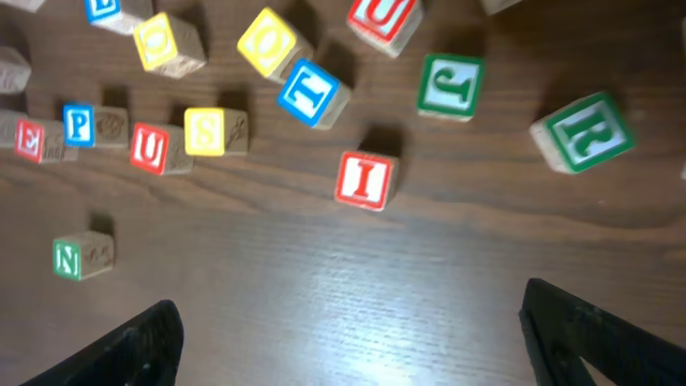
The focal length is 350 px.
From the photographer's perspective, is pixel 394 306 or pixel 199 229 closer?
pixel 394 306

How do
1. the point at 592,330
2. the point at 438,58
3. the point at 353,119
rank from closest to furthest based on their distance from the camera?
1. the point at 592,330
2. the point at 438,58
3. the point at 353,119

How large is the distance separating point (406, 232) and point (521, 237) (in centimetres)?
6.8

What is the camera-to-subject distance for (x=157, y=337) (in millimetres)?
85

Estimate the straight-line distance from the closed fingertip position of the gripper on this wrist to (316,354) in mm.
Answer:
184

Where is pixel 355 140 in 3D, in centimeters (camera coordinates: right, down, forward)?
(1.0, -3.3, 22.9)

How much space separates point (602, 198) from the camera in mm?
192

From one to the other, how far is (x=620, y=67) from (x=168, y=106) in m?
0.294

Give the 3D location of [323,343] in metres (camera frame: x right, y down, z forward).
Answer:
(-0.012, 0.111, 0.254)

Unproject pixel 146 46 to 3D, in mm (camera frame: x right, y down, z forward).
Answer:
(-130, -98, 232)

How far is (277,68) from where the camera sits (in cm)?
20.8

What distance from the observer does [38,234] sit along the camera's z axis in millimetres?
330

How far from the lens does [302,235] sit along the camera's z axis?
0.248 metres

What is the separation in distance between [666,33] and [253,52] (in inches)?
8.69

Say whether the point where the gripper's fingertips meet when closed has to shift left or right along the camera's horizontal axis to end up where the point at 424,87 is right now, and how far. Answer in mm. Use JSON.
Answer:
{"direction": "right", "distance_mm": 45}

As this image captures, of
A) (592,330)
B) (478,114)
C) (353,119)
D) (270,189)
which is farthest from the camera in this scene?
(270,189)

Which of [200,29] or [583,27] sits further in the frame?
[200,29]

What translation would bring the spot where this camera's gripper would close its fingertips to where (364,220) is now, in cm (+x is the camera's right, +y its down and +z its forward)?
(1.7, -1.6, 13.9)

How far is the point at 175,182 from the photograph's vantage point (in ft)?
0.904

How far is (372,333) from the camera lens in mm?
242

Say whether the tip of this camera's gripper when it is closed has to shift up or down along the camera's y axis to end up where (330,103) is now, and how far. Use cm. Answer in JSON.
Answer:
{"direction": "up", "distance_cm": 8.6}

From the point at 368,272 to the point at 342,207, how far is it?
0.157 ft

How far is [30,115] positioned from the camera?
314 mm

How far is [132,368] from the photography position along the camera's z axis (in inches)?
2.95

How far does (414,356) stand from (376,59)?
0.648ft

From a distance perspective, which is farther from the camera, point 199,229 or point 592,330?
point 199,229

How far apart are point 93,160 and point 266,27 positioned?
20.5 cm
